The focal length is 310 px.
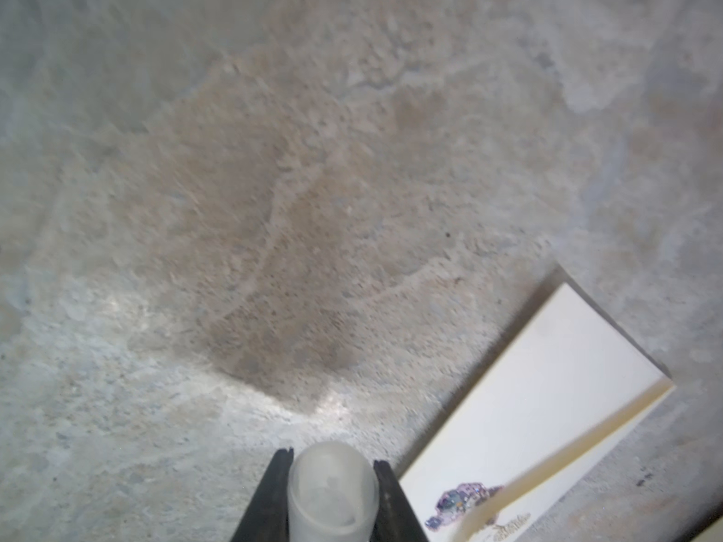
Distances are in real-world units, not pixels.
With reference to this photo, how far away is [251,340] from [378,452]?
7.4cm

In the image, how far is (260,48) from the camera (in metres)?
0.072

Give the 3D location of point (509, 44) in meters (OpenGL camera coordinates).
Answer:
(0.038, 0.056, -0.091)

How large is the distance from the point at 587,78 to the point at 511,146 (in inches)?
1.04

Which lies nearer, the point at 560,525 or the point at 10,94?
the point at 10,94

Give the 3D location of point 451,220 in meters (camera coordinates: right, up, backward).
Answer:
(0.028, 0.014, -0.103)

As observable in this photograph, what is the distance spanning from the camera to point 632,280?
138mm

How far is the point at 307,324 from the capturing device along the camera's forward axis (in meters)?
0.099

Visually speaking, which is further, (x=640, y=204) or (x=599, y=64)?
(x=640, y=204)

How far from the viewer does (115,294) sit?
7.7 centimetres

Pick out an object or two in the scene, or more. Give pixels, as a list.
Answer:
- small see-through plastic cap (333,493)

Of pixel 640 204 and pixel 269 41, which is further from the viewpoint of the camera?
pixel 640 204

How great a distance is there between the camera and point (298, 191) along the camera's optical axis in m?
0.085

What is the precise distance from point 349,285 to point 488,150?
5.6cm

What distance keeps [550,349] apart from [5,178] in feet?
0.601

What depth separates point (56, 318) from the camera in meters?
0.074

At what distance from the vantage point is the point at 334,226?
9.1 centimetres

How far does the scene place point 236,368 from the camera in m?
0.096
